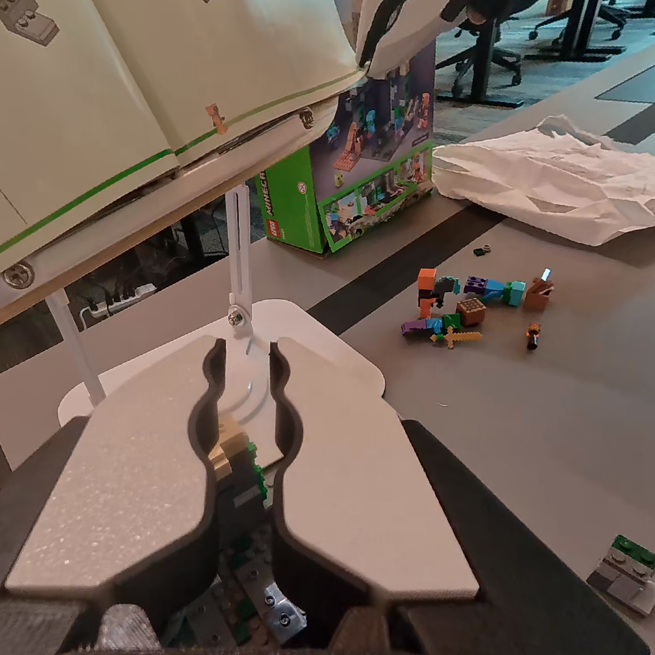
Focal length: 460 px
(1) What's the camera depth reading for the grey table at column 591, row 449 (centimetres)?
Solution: 29.9 centimetres
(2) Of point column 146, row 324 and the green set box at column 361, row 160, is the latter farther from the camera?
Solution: Yes
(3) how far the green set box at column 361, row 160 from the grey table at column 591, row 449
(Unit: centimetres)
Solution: 33.2 centimetres
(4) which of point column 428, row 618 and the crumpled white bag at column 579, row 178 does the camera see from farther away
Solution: The crumpled white bag at column 579, row 178
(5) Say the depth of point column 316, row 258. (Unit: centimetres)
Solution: 50.0 centimetres
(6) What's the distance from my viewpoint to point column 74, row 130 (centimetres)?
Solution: 18.0 centimetres
